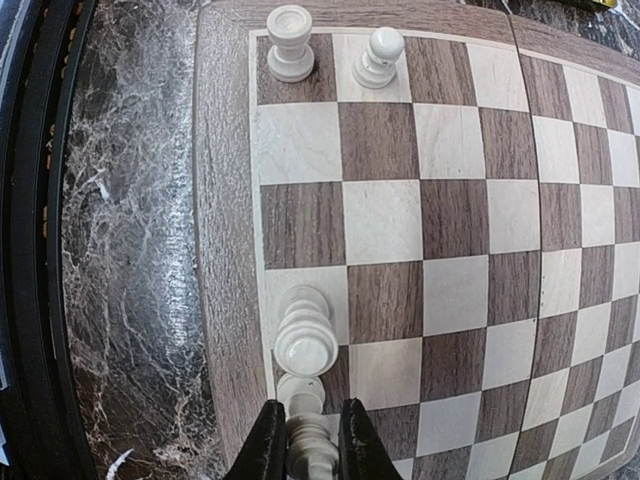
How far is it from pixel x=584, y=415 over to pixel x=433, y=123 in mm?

approx 183 mm

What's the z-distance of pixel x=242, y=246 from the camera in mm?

About 122 mm from the camera.

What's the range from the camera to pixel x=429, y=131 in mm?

Pixel x=429, y=131 sits about 123 mm away.

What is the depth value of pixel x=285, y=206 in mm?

About 122 mm from the camera.

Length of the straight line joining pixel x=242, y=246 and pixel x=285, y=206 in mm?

Roughly 21 mm.

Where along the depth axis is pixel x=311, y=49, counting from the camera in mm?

The depth is 113 mm.

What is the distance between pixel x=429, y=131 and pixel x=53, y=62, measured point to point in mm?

That's roughly 198 mm.

